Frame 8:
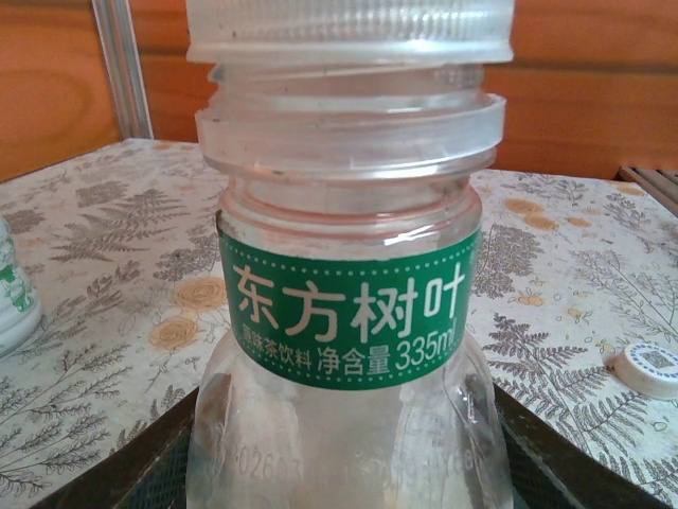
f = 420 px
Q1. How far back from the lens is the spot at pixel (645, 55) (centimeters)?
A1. Approximately 48.8cm.

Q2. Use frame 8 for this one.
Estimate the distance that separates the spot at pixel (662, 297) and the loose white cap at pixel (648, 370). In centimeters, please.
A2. Approximately 10.9cm.

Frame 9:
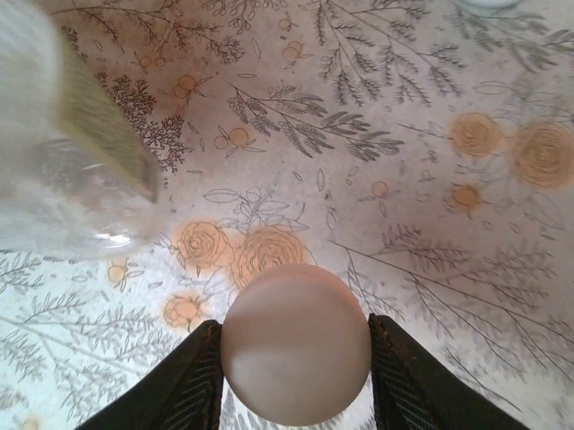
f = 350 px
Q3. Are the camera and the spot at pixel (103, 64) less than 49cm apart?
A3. Yep.

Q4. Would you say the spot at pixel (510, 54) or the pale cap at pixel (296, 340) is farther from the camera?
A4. The spot at pixel (510, 54).

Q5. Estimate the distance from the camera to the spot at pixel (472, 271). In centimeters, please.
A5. Approximately 19.6cm.

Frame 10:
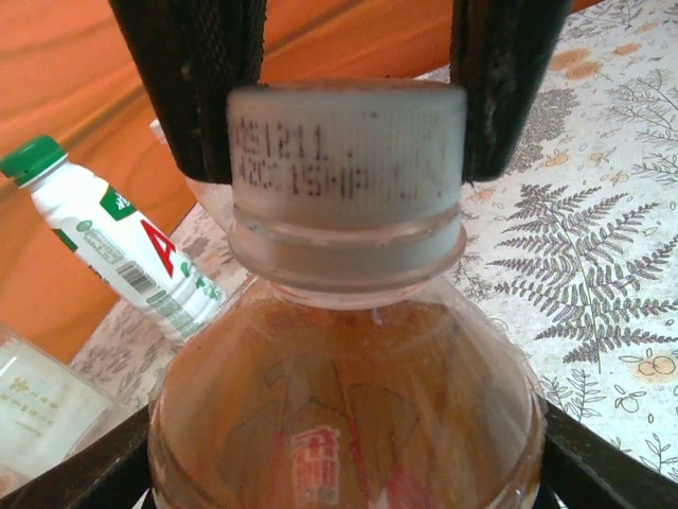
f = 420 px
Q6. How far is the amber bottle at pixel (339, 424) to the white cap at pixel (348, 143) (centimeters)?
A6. Approximately 4.0cm.

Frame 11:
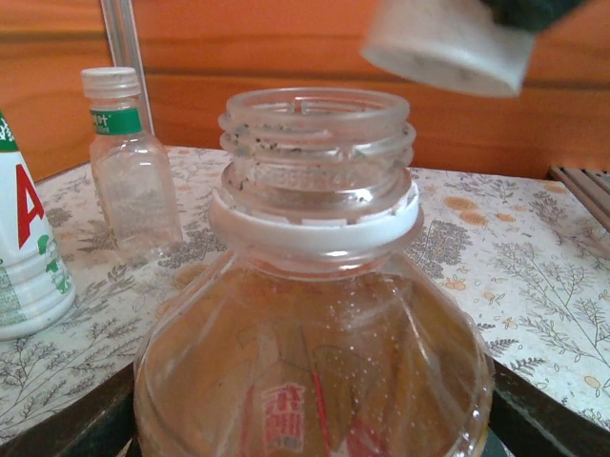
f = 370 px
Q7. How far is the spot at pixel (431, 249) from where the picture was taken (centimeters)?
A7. Approximately 36.3cm.

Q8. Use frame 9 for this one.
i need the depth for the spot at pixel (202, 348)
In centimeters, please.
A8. Approximately 7.4cm.

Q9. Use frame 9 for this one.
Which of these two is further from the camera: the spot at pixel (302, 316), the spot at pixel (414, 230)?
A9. The spot at pixel (414, 230).

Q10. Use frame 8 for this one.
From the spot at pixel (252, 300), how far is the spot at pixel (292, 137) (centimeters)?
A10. Approximately 2.8cm.

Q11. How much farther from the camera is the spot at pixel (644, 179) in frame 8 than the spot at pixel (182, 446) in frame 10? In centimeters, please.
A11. 44.1cm.

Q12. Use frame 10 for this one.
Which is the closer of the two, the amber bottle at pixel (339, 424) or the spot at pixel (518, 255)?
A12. The amber bottle at pixel (339, 424).

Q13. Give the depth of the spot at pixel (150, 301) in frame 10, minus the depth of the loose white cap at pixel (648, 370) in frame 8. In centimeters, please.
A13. 13.6cm.

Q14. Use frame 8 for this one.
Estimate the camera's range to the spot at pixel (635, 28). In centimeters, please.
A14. Approximately 47.7cm.

